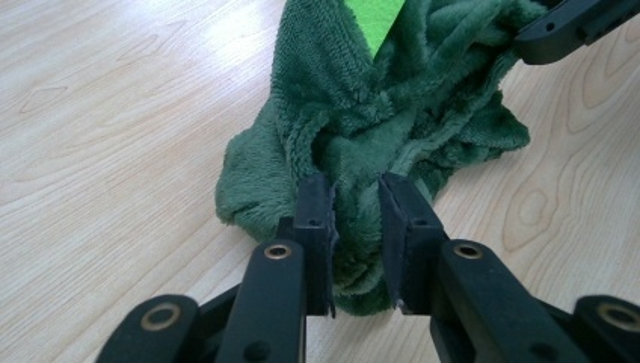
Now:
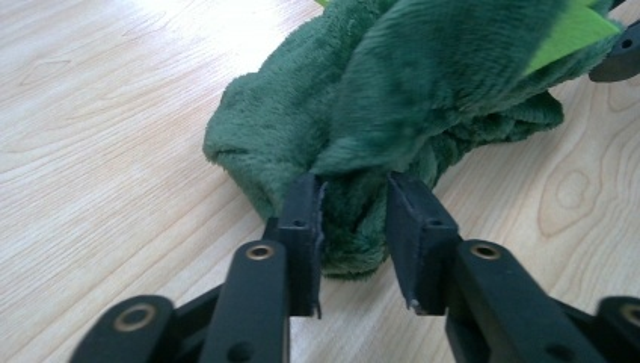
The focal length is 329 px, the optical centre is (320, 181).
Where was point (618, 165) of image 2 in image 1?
[572, 184]
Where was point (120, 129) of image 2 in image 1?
[120, 156]
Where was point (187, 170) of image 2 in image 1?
[187, 196]
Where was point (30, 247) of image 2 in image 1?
[44, 273]
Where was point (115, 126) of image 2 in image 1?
[116, 153]
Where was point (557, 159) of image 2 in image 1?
[521, 179]
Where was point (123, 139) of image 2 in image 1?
[124, 167]
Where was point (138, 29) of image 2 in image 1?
[131, 53]
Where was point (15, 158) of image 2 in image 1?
[22, 186]
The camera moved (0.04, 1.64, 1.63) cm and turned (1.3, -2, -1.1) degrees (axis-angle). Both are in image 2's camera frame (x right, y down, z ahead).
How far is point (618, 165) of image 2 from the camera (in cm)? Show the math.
In image 1: (572, 184)
Lens distortion: small
With the camera's turn undone = (572, 184) rotated by (-1.3, 2, 1.1) degrees = (591, 197)
Parallax in y = 197 - 165 = 32 px
Pixels from centre = 197 - 181 = 16 px
Depth = (focal length * move down - pixels from centre * move ahead) / parallax = (329 * 1.64 - 16 * 1.63) / 32 = (539.56 - 26.08) / 32 = 513.48 / 32 = 16.0 cm
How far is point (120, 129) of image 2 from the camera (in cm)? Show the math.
In image 1: (120, 156)
Lens distortion: small
With the camera's turn undone = (120, 156) rotated by (-1.3, 2, 1.1) degrees = (136, 160)
Parallax in y = 160 - 129 = 31 px
Pixels from centre = 160 - 181 = -21 px
Depth = (focal length * move down - pixels from centre * move ahead) / parallax = (329 * 1.64 - (-21) * 1.63) / 31 = (539.56 - (-34.23)) / 31 = 573.79 / 31 = 18.5 cm
